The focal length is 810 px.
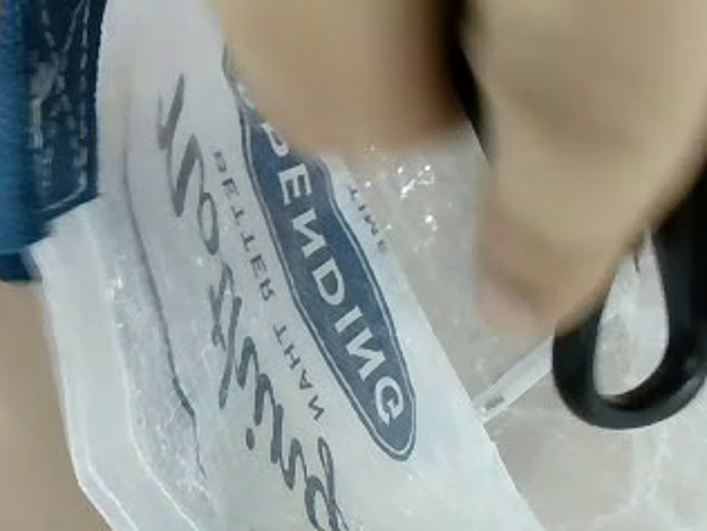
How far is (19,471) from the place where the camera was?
1.012ft

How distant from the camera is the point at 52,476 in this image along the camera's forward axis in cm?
31.3

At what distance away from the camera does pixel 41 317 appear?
316 millimetres

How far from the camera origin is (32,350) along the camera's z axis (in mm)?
314

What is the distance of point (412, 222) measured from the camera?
0.363 m

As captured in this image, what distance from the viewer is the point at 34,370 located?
1.028 ft
